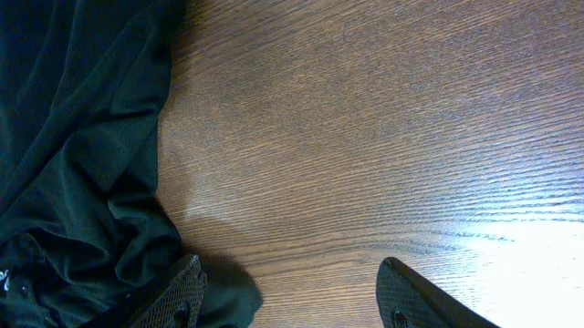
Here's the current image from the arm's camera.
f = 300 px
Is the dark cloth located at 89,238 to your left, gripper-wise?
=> yes
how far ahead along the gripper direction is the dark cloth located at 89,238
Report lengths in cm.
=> 12.5 cm
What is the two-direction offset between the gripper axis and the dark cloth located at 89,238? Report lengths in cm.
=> 16.9 cm left, 8.9 cm down
